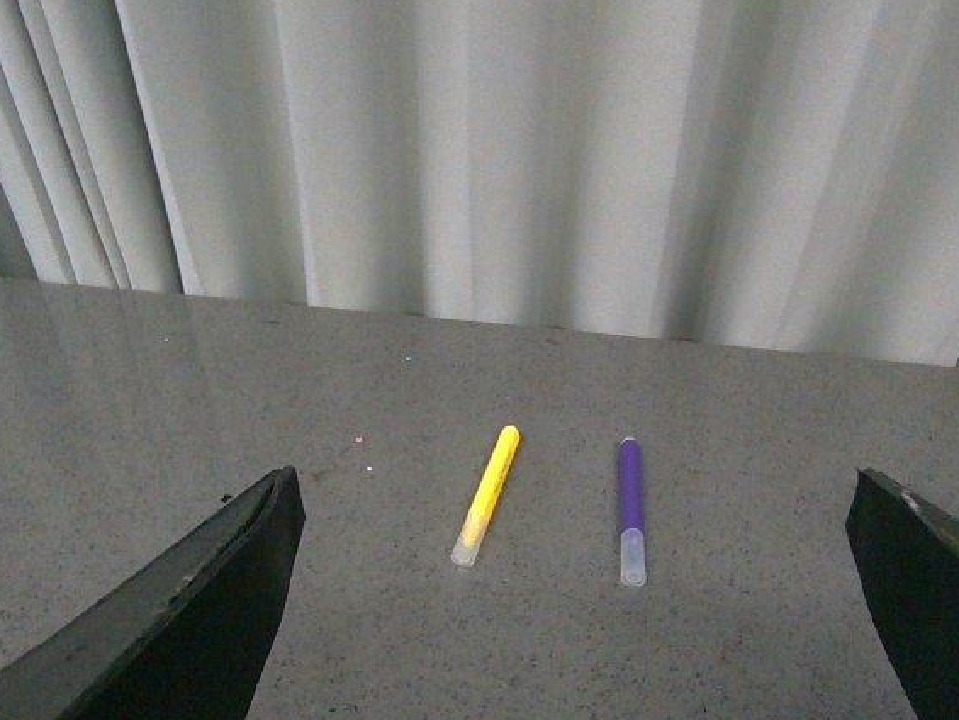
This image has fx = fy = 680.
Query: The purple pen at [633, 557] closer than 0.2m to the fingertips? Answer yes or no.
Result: no
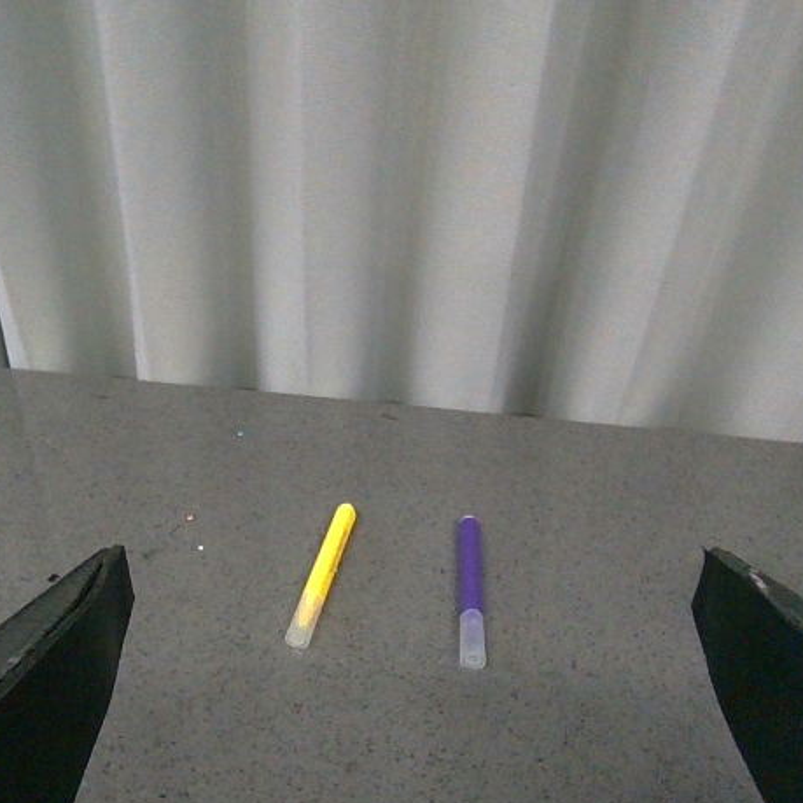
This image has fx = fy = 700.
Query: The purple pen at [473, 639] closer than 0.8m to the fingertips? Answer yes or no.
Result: yes
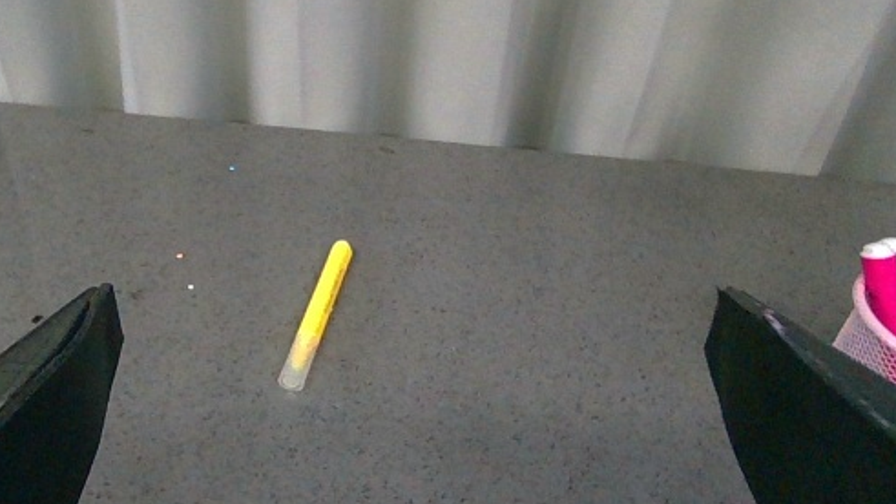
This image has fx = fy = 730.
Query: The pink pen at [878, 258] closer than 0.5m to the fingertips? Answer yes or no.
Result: yes
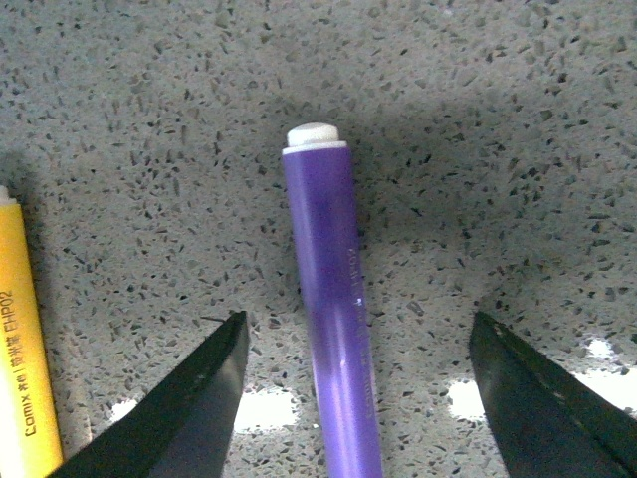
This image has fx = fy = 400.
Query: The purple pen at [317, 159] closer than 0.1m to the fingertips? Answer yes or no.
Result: yes
